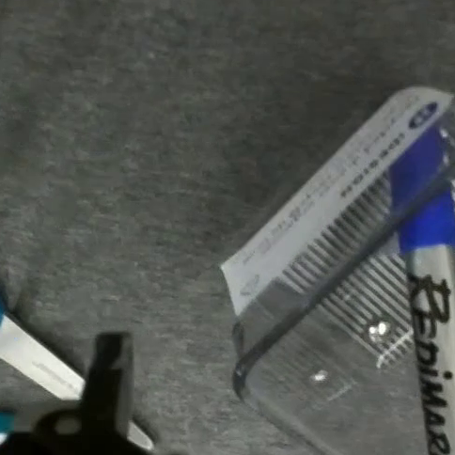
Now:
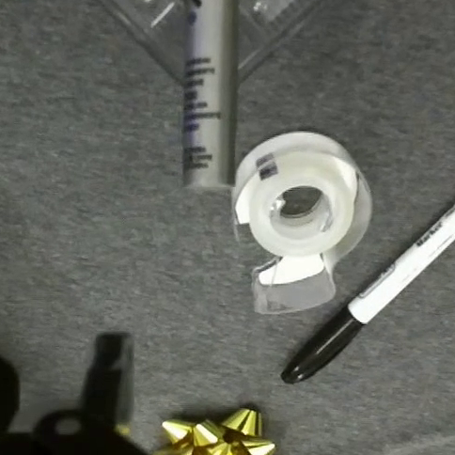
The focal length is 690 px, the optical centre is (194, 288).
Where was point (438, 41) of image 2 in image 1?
out of view
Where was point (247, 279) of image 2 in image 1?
out of view
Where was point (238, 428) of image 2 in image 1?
out of view
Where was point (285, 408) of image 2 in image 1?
out of view
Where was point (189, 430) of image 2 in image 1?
out of view
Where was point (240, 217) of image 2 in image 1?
out of view
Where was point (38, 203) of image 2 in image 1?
out of view
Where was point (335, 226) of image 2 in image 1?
out of view
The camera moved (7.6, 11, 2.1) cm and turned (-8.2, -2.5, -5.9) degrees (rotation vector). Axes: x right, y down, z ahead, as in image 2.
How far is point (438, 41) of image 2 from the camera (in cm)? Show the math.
Same point in image 1: out of view, so can't triangulate
Estimated depth ≈ 27.0 cm
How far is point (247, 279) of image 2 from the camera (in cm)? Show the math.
Same point in image 1: out of view, so can't triangulate
Estimated depth ≈ 33.1 cm
